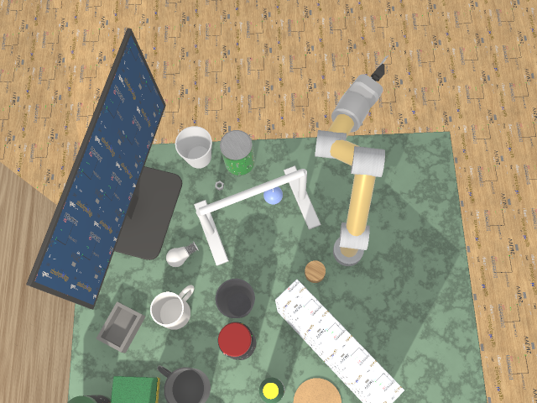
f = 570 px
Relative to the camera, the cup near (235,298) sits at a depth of 1.30 meters.
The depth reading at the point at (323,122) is 2.40 meters.
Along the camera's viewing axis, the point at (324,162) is 1.40 meters out.
